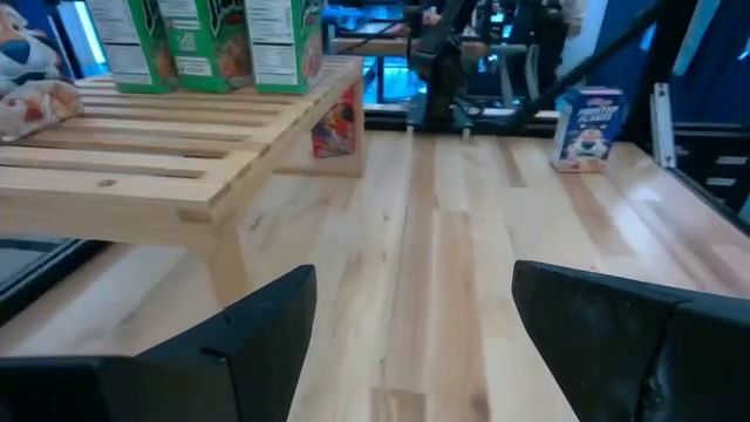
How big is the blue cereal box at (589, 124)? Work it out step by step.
Actual size ≈ 12.6 cm
Edges: (580, 172), (597, 88)
Apparent size = √((597 − 580)² + (172 − 88)²) = 86 px
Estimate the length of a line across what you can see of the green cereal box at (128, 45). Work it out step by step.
Actual size ≈ 5.3 cm
Edges: (105, 53), (164, 34)
Apparent size = √((164 − 105)² + (53 − 34)²) = 62 px
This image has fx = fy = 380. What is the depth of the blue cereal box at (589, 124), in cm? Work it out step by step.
Distance from the camera = focal length × actual size / apparent size = 380 × 12.6 / 86 = 55.7 cm
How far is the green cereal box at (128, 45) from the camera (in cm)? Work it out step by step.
Distance from the camera = focal length × actual size / apparent size = 380 × 5.3 / 62 = 32.5 cm
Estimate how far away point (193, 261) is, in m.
0.405
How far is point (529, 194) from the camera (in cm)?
54.0
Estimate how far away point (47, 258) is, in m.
0.384
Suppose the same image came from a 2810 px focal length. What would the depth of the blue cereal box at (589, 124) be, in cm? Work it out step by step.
Distance from the camera = focal length × actual size / apparent size = 2810 × 12.6 / 86 = 411.7 cm
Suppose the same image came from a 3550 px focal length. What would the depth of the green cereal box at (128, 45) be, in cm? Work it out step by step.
Distance from the camera = focal length × actual size / apparent size = 3550 × 5.3 / 62 = 303.5 cm
